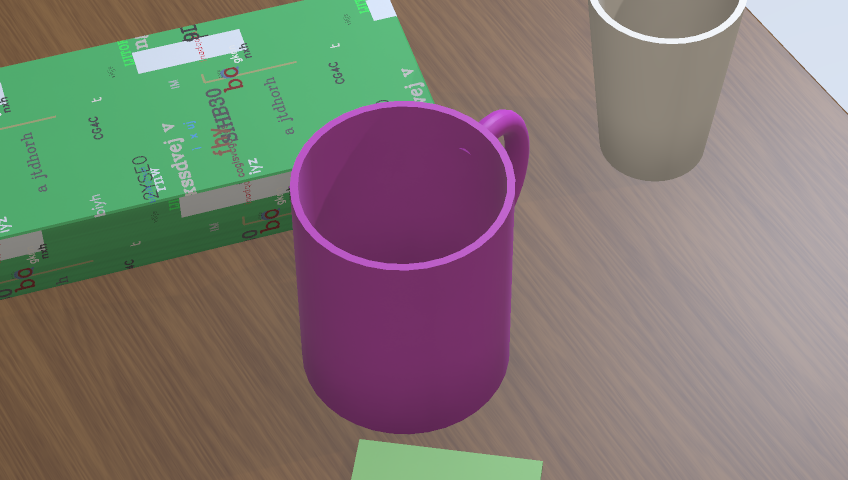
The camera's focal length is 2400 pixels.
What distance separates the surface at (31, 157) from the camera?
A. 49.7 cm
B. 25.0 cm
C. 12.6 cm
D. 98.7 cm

D.

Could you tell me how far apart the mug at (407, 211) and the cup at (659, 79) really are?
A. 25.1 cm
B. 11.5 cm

B.

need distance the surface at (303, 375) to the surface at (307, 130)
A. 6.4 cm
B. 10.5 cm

B.

